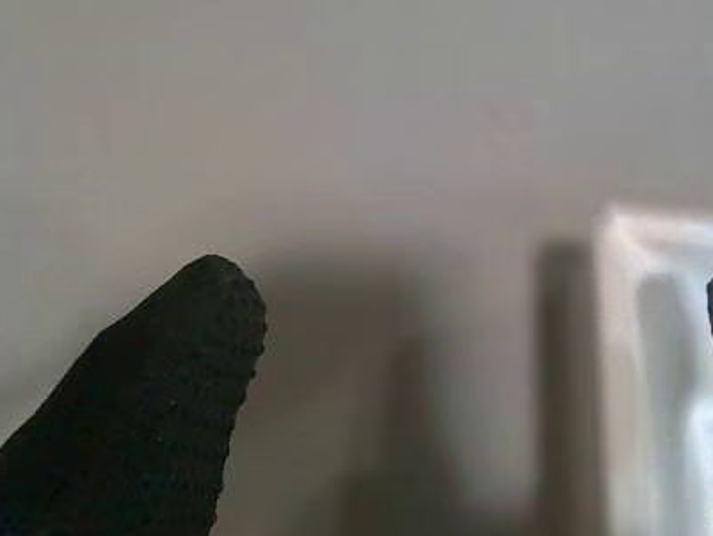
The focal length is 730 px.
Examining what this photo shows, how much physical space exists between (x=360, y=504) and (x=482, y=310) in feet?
0.143

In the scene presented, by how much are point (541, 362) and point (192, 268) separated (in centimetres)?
7.4

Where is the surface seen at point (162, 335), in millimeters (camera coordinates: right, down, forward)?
(-21, 7, 81)

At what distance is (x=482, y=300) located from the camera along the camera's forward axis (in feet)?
0.477

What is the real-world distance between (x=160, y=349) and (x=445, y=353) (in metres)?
0.074

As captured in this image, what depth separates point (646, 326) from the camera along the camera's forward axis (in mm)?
134

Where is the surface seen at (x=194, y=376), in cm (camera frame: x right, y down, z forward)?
(-1.7, 1.2, 8.1)

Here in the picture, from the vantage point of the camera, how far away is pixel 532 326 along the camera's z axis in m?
0.143

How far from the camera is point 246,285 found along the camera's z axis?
98 millimetres

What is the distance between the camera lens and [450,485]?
132mm

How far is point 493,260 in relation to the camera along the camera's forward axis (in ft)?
0.487

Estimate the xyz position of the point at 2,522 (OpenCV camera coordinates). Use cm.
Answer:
(-2.8, 2.0, 6.1)

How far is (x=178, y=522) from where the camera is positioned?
7.6cm

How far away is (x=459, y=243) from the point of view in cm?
15.0

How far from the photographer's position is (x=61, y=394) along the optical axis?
0.242ft
